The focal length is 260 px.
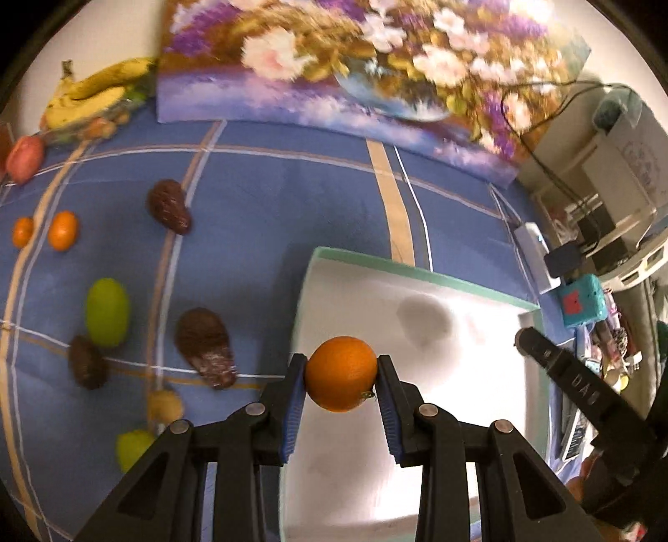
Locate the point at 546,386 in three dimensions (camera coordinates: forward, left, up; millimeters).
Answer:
(217, -251, -112)

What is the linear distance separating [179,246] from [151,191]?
57mm

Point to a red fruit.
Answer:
[25,159]

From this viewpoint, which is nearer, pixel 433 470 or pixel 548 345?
pixel 433 470

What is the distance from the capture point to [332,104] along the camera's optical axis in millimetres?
257

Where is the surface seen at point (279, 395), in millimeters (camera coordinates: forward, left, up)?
(83, 20, -36)

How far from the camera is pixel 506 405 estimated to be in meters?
0.220

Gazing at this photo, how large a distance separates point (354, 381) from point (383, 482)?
0.135 meters

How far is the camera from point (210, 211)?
0.199 meters

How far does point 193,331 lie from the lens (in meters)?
0.139

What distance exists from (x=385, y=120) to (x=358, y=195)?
0.139 meters

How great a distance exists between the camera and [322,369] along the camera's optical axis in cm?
9.8

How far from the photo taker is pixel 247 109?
24.5 cm

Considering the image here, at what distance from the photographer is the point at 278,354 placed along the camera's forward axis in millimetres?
179

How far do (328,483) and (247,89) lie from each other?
0.404 m

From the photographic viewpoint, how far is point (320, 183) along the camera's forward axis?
244 mm

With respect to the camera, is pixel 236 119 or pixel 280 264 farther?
pixel 236 119

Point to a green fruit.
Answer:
(107, 312)

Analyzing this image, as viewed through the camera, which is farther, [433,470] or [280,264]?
[280,264]
